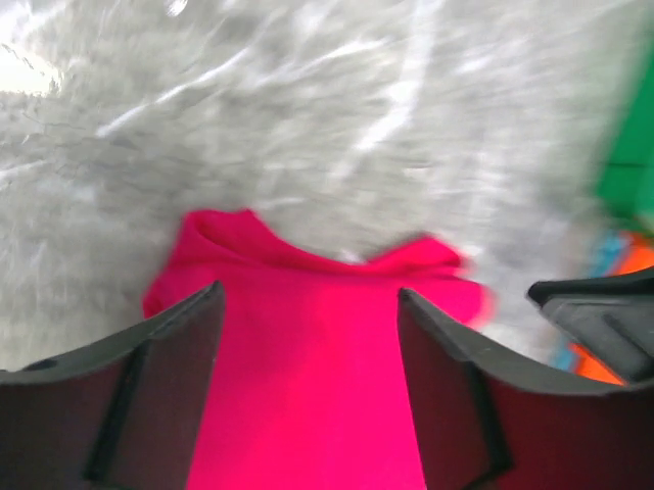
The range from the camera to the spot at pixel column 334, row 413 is 275 millimeters.
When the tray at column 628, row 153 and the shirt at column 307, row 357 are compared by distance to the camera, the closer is the shirt.
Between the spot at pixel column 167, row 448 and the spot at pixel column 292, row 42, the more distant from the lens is the spot at pixel column 292, row 42.
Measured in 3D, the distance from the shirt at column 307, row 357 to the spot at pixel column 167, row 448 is 157 millimeters.
